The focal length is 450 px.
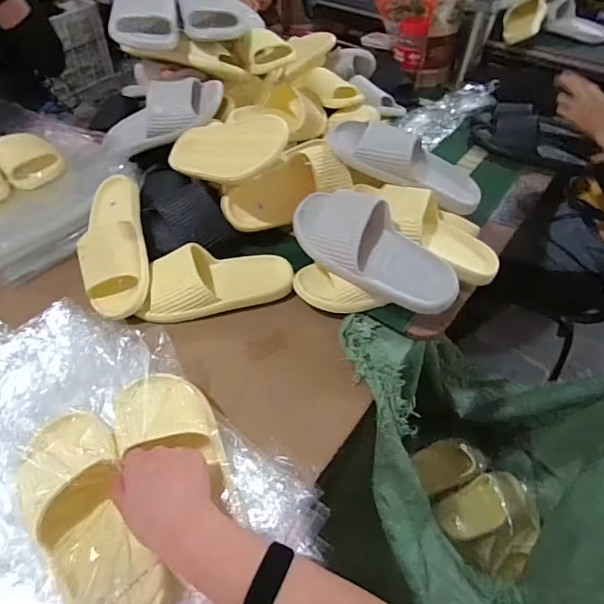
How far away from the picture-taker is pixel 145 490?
0.401m

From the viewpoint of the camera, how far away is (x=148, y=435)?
46.4 cm

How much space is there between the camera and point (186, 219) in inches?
27.93

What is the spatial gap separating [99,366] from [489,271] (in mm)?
581

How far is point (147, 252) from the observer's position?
2.259 feet

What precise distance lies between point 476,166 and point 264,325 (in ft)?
2.193

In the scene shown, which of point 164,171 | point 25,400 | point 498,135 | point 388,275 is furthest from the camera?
point 498,135

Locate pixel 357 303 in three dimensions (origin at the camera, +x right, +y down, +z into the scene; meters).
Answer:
(0.083, 0.002, 0.669)

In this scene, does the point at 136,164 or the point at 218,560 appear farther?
the point at 136,164

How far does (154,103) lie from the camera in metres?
0.815

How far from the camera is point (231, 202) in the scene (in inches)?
29.07

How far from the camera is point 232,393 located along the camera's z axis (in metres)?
0.602

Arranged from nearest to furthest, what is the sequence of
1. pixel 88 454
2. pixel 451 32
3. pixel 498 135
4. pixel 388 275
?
1. pixel 88 454
2. pixel 388 275
3. pixel 498 135
4. pixel 451 32

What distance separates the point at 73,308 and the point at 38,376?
0.099m

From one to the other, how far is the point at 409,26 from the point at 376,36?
0.120 metres

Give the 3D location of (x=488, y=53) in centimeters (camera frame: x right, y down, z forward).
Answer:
(54.2, -72.3, 130.3)

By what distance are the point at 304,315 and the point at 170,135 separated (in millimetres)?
432

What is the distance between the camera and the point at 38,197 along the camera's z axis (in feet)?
2.750

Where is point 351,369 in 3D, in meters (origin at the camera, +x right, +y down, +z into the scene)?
(0.069, 0.093, 0.621)

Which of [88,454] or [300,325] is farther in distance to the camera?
[300,325]

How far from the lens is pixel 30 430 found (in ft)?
1.677

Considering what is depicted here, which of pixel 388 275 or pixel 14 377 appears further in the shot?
pixel 388 275

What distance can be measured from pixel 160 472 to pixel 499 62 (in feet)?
4.611
